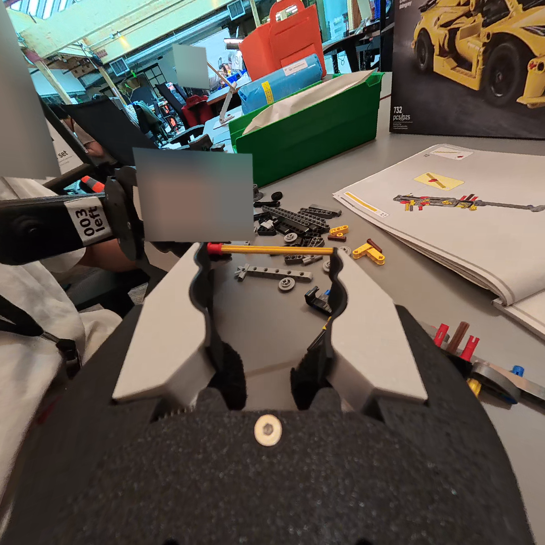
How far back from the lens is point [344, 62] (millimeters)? about 3638 mm
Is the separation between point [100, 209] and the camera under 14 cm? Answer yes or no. no
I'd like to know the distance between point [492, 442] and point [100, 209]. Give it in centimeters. about 28.3 cm
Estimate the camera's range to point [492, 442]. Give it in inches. about 2.0 in
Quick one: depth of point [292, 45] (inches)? about 41.4 in
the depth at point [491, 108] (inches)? about 12.4 in
